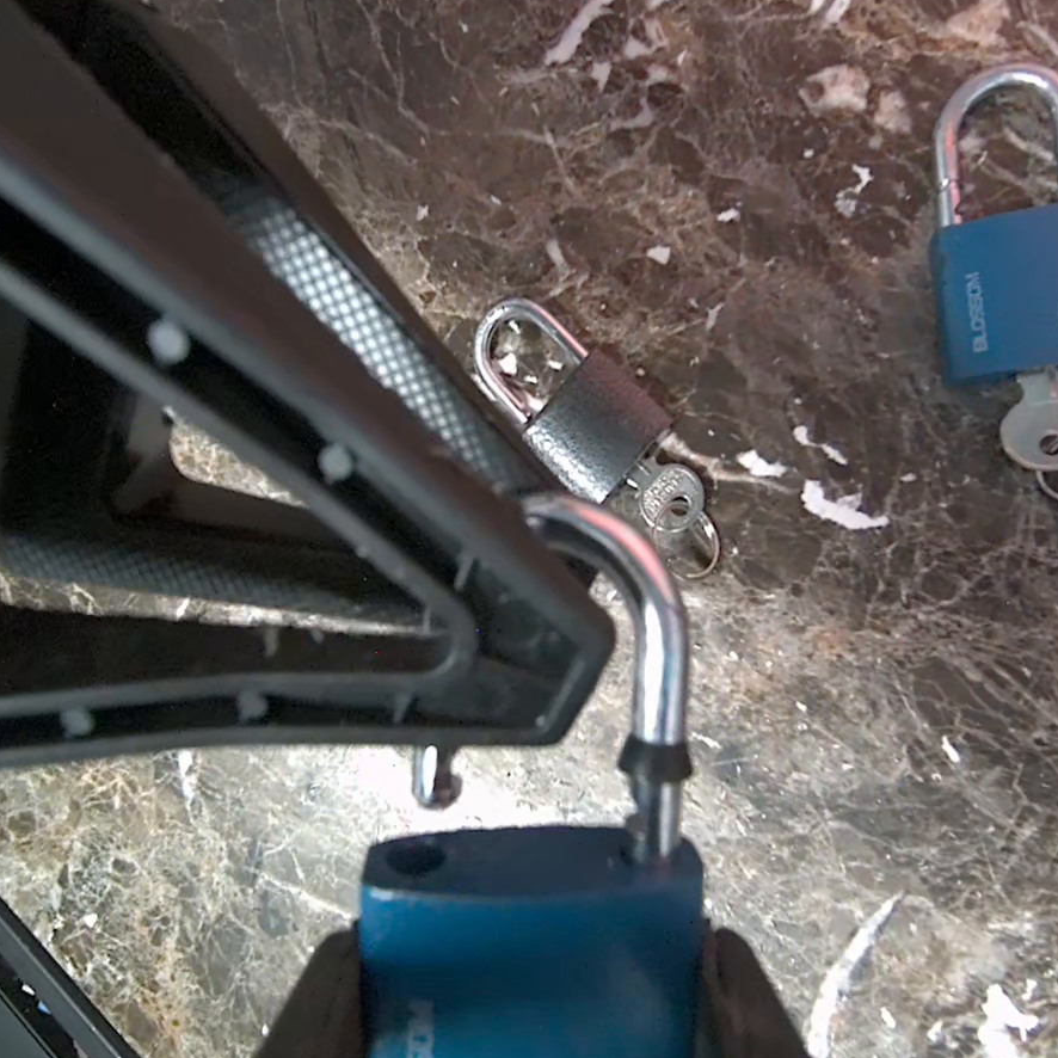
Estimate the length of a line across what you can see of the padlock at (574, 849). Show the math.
Real size ≈ 3.4 cm
Edges: (374, 846), (695, 851)
Apparent size = √((695 − 374)² + (851 − 846)²) = 321 px
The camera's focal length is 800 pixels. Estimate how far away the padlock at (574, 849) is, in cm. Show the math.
Distance = focal length × real size ÷ apparent size = 800 × 3.4 ÷ 321 = 8.5 cm
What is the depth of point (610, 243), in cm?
22.3
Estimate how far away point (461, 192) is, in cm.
23.4
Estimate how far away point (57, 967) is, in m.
0.26
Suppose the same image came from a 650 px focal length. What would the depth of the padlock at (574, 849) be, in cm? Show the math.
Distance = focal length × real size ÷ apparent size = 650 × 3.4 ÷ 321 = 6.9 cm
